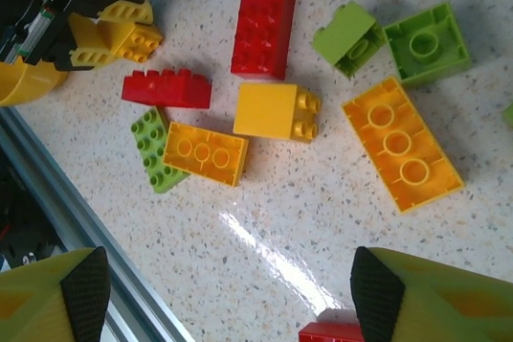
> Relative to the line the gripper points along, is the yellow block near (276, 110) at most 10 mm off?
no
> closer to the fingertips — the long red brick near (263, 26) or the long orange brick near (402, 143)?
the long orange brick
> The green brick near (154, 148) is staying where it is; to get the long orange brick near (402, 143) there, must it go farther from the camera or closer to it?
farther
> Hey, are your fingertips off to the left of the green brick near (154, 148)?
no
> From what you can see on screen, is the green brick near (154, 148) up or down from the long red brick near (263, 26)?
down
